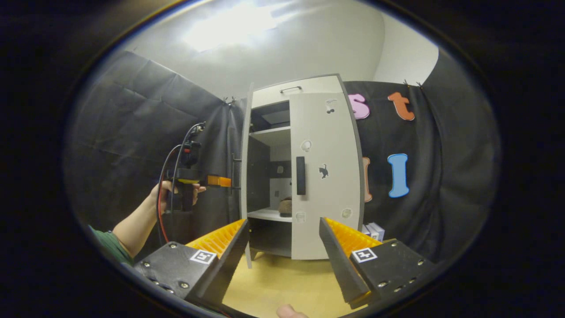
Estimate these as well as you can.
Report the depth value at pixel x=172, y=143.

62.2 cm

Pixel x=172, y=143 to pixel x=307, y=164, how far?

74.4 cm

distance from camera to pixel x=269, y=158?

92.0 cm

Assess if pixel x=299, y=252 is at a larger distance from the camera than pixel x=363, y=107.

No

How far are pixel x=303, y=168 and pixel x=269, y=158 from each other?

46.3 cm

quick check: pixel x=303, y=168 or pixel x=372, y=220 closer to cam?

Pixel x=303, y=168

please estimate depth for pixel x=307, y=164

50.0 cm

